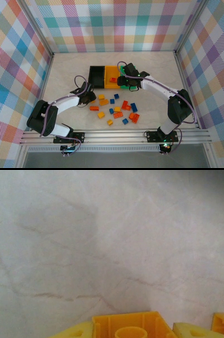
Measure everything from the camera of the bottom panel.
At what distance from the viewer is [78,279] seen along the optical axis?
0.10 metres

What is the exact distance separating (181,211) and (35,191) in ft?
0.22

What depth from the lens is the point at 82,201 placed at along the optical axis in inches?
3.82

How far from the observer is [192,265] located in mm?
112

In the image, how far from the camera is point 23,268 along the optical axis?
0.10 m

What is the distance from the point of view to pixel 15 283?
3.76 inches

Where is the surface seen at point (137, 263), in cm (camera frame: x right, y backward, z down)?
(1.2, -10.5, 0.4)

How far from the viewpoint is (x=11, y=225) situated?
3.64 inches

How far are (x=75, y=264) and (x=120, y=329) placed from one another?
34 mm

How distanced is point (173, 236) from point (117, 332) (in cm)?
5.3

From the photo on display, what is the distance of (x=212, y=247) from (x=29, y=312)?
95mm

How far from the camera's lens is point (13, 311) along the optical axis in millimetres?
97

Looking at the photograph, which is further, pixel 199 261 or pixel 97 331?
pixel 199 261

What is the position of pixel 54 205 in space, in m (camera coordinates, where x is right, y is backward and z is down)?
(-0.024, -0.095, -0.020)

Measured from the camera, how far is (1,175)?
0.295 ft

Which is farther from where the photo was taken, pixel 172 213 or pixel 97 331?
pixel 172 213

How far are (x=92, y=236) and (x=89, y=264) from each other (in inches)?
0.50

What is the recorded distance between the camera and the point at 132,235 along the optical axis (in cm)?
10.3

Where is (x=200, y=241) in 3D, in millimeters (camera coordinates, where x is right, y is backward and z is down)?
(46, -111, -6)
